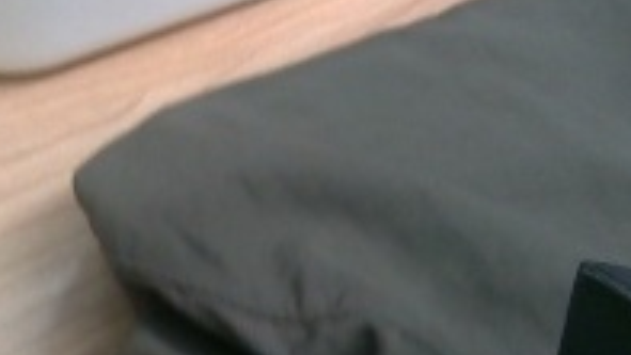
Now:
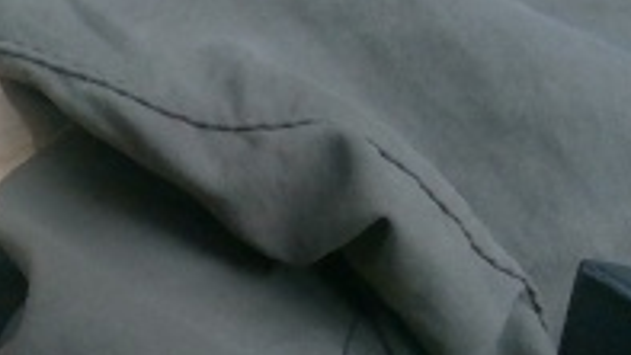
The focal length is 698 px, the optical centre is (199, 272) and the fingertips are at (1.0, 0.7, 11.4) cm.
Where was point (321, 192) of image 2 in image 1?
out of view
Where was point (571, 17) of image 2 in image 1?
[543, 200]
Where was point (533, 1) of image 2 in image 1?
[513, 188]
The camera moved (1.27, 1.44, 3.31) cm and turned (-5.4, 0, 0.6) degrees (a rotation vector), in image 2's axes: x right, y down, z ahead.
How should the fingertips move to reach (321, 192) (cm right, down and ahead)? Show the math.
Same point in image 1: out of view, so can't triangulate
Depth ≈ 8.0 cm
Right of the camera = (x - centre x) × depth / focal length = (321 - 199) × 8.0 / 698 = 1.4 cm
Down from the camera = (y - centre y) × depth / focal length = (192 - 272) × 8.0 / 698 = -0.9 cm
Offset = (right, down, depth) - fingertips = (1.4, -0.9, 8.0) - (1.0, 0.7, 11.4) = (0.4, -1.6, -3.4) cm
Between the fingers? no
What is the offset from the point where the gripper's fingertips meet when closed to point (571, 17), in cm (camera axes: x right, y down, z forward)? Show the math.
Same point in image 1: (543, 200)
Lens distortion: small
Without the rotation = (543, 200) rotated by (5.4, 0, -0.6) degrees = (547, 129)
Parallax in y = 129 - 17 = 112 px
Pixels from centre = 129 - 272 = -143 px
Depth = (focal length × move down - pixels from centre × move ahead) / parallax = (698 × 1.44 - (-143) × 3.31) / 112 = (1005.12 - (-473.33)) / 112 = 1478.45 / 112 = 13.2 cm
Right of the camera = (x - centre x) × depth / focal length = (571 - 199) × 13.2 / 698 = 7.0 cm
Down from the camera = (y - centre y) × depth / focal length = (17 - 272) × 13.2 / 698 = -4.8 cm
Offset = (right, down, depth) - fingertips = (7.0, -4.8, 13.2) - (1.0, 0.7, 11.4) = (6.0, -5.5, 1.8) cm
Between the fingers? no
